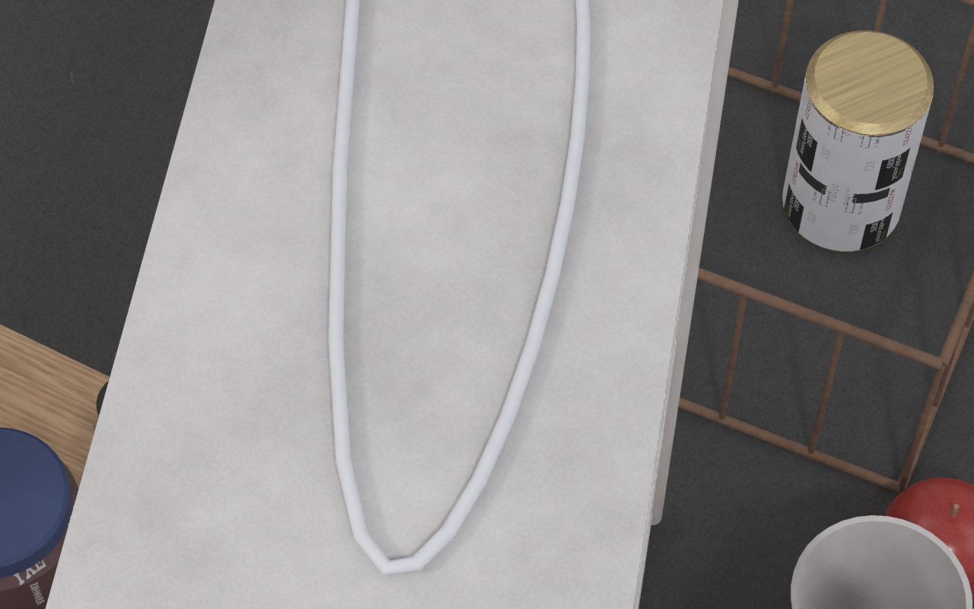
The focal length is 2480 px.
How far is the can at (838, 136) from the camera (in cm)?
128.0
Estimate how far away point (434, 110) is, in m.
0.742
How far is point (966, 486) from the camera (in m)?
1.236
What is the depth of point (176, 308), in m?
0.707
